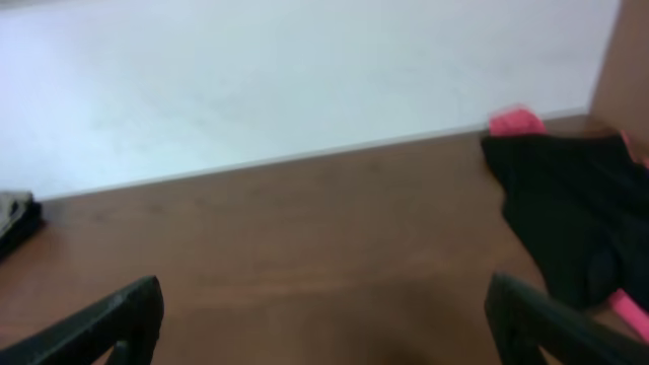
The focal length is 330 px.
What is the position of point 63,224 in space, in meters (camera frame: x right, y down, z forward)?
(-0.485, 0.082, 0.612)

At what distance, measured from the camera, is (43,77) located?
1.867 feet

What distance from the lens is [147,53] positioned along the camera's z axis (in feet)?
1.82

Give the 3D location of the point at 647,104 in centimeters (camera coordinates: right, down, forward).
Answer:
(55.3, -12.9, 55.4)

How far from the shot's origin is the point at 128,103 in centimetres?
60.0

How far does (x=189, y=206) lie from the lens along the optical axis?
60.1 centimetres

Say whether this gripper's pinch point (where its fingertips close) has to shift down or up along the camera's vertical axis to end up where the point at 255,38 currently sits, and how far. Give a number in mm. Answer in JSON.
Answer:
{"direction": "up", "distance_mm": 275}

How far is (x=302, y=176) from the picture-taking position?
0.63 m

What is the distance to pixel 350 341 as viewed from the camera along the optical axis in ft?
1.12

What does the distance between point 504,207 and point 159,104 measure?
0.60 m

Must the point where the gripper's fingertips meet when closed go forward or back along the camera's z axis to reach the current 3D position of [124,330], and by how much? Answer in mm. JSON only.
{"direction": "back", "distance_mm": 18}

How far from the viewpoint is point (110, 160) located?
2.176 feet

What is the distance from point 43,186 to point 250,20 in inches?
22.44

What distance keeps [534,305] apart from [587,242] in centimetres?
41.1

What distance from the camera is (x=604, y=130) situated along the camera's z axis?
61.0 centimetres

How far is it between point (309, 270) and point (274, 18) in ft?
1.32

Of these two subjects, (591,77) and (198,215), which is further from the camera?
(591,77)

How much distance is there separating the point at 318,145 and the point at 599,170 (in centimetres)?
45.8

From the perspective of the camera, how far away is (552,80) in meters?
0.63

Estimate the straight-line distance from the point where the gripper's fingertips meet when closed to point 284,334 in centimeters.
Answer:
30.0

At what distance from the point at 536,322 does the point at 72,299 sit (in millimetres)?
558

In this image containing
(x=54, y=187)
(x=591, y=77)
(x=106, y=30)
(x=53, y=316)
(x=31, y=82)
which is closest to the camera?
(x=53, y=316)

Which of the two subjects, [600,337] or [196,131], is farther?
[196,131]

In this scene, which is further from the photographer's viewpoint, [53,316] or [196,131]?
[196,131]

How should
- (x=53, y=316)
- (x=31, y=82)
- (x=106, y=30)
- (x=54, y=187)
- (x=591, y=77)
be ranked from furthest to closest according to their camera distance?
(x=54, y=187) → (x=591, y=77) → (x=31, y=82) → (x=106, y=30) → (x=53, y=316)

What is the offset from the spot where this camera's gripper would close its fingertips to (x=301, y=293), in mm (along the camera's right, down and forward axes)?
(-24, 103, 308)

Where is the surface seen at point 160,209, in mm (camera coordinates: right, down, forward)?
(-297, 52, 605)
